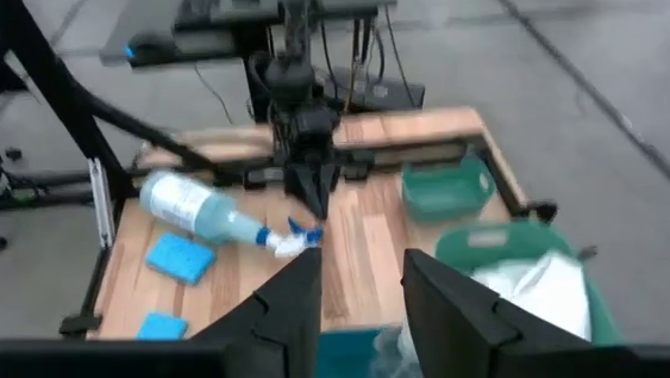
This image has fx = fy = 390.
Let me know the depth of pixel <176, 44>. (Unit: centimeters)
101.4
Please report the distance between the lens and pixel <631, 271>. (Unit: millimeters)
1579
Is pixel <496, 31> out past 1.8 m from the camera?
yes
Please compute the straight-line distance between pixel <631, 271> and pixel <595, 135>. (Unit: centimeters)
86.5
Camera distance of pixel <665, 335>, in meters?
1.403
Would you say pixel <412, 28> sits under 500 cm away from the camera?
yes
